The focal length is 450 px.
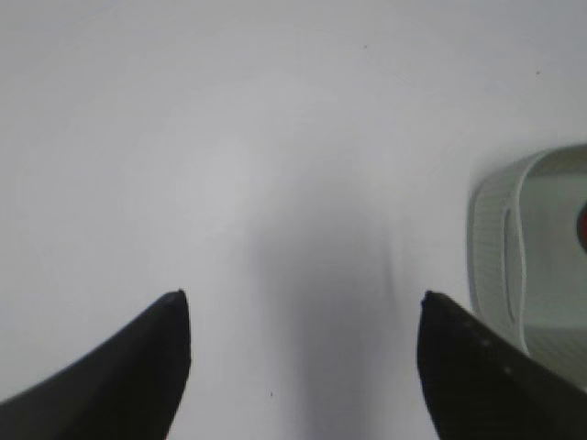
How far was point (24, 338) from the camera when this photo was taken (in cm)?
34.1

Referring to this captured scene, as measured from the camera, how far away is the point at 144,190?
1.163ft

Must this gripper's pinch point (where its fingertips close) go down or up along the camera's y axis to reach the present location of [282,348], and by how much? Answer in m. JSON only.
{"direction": "down", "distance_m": 0.083}

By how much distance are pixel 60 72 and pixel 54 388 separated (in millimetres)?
338

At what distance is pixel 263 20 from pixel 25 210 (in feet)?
0.781

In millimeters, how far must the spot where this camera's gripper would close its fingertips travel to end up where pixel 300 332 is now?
251

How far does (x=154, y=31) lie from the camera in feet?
1.185

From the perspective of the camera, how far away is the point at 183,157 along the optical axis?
1.177 ft

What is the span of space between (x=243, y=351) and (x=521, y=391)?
1.000 feet

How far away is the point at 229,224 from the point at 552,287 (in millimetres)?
266

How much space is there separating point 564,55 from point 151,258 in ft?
1.275

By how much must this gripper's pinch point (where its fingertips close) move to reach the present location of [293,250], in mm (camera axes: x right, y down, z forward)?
(-2, 5, 244)

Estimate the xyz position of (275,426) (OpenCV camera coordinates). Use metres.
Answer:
(-0.014, 0.174, 0.356)

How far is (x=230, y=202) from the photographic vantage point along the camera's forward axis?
361 millimetres

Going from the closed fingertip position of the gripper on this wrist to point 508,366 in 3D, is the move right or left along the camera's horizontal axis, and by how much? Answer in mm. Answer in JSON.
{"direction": "right", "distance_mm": 36}

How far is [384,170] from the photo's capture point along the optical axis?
375 millimetres

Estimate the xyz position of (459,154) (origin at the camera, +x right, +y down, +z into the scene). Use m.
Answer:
(0.140, -0.043, 0.382)

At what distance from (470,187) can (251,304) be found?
207mm

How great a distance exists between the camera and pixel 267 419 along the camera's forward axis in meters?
0.356

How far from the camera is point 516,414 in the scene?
0.071 m

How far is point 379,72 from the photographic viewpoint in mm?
379

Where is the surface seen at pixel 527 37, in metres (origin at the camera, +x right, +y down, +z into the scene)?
(0.202, -0.145, 0.393)
